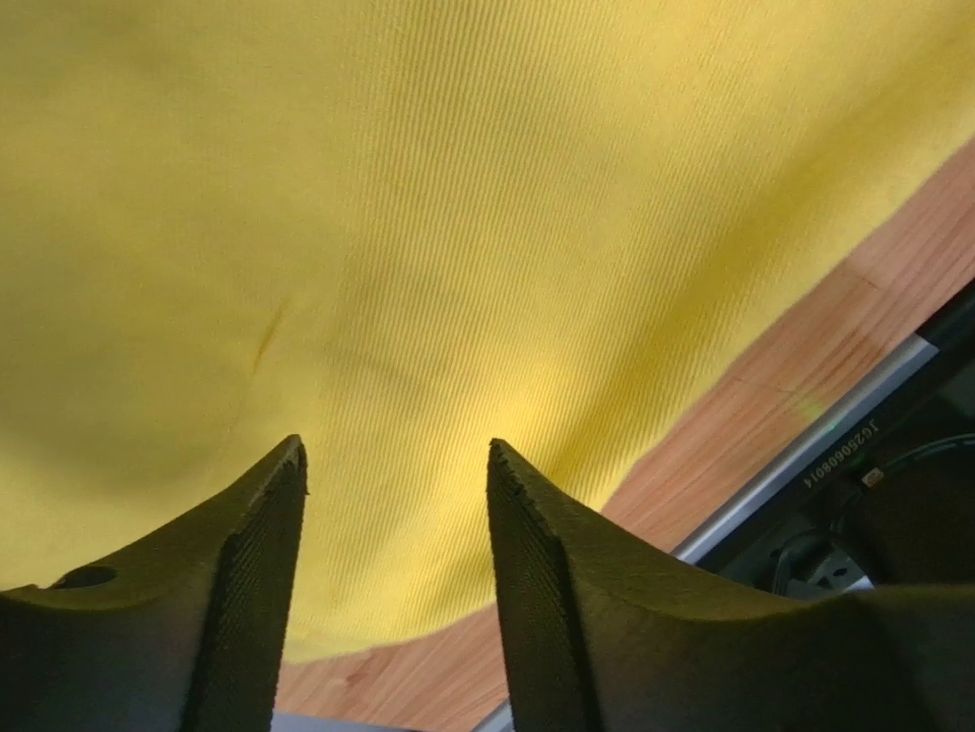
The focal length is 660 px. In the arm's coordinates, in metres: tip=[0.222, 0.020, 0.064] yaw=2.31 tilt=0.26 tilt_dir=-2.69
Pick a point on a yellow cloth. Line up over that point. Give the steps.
Yellow cloth: at (401, 230)
Where the gripper would land: (383, 326)
Error right in the image ≈ 0.004 m
Error up in the image ≈ 0.030 m
Image right, in the arm's axes = (cos(yaw), sin(yaw)) = (cos(2.31), sin(2.31)) = (-0.674, 0.739)
Image up, in the arm's axes = (-sin(yaw), cos(yaw)) = (-0.739, -0.674)
Move = error right * image right + error up * image up = 0.004 * (-0.674, 0.739) + 0.030 * (-0.739, -0.674) = (-0.025, -0.017) m
Goal = tip + move = (0.222, 0.020) + (-0.025, -0.017) = (0.197, 0.003) m
Distance to move = sqrt((-0.025)^2 + (-0.017)^2) = 0.030 m
Lined up to begin with (within 0.02 m)? 0.030 >= 0.02, so no
